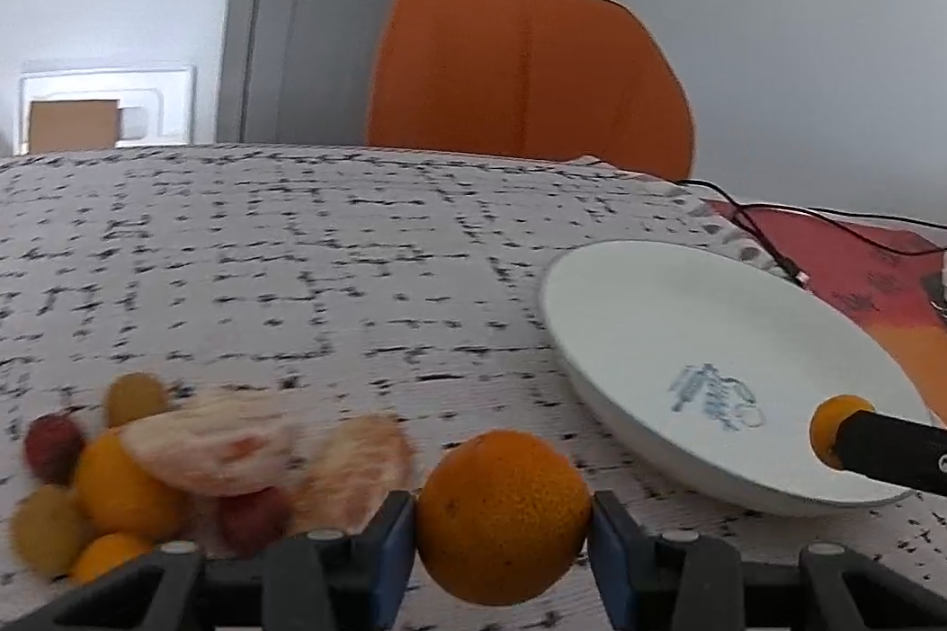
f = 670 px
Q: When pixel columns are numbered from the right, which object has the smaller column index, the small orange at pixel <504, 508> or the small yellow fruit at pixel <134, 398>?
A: the small orange
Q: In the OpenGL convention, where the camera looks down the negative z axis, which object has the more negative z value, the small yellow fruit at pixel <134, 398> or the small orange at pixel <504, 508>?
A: the small yellow fruit
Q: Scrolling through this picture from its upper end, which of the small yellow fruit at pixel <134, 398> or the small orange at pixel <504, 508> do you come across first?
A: the small yellow fruit
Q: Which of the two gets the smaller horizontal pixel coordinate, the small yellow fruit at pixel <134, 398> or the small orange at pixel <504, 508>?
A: the small yellow fruit
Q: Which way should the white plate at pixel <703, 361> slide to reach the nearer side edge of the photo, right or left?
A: right
